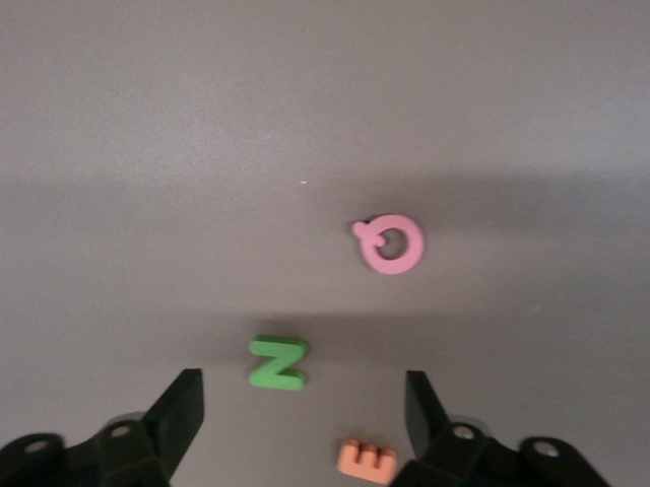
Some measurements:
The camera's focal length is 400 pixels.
<question>How far does the camera sit from the rounded pink letter seen at column 369, row 232?
A. 103.7 centimeters
B. 36.0 centimeters
C. 61.1 centimeters
D. 21.2 centimeters</question>
<answer>D</answer>
<question>Estimate the rounded pink letter seen at column 369, row 232's real width, not how big it looks in the image.
A. 3.4 centimeters
B. 6.1 centimeters</question>
<answer>A</answer>
